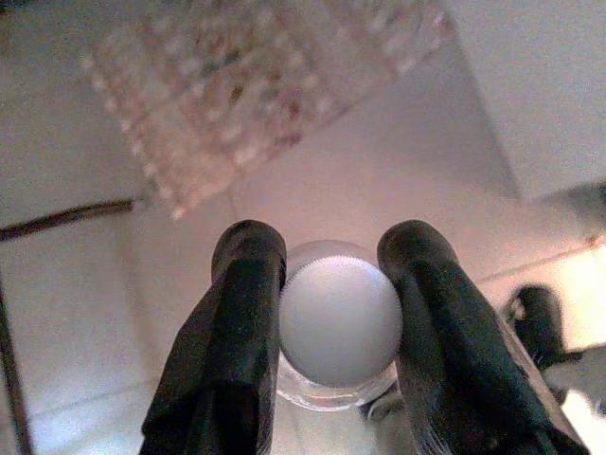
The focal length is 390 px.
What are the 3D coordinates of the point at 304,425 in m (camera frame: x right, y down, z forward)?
(-0.007, 0.338, 0.654)

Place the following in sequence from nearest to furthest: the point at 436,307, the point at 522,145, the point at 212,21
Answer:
the point at 436,307 < the point at 522,145 < the point at 212,21

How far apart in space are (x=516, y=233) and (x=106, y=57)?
0.819 m

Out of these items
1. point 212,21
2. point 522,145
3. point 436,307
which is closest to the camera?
point 436,307

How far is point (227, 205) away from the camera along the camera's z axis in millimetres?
691

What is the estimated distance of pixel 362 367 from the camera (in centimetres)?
7.8

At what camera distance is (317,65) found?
70.8cm

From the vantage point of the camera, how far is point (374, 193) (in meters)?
0.685

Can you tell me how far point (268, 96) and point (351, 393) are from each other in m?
0.679

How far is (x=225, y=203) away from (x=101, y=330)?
31.4 centimetres

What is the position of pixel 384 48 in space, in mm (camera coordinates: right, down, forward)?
(142, -328, 710)

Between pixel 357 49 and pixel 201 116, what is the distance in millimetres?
313

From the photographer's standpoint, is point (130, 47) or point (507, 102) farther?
point (130, 47)

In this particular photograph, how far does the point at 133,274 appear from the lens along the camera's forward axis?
0.682m

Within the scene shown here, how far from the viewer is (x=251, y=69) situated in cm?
71.0

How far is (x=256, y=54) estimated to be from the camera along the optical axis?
2.336 feet

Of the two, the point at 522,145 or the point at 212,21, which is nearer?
the point at 522,145

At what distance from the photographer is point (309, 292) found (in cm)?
8.2

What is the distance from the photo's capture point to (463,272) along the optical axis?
3.08 inches

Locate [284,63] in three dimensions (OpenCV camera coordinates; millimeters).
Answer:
(-44, -299, 710)

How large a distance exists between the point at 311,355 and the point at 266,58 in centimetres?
72.1
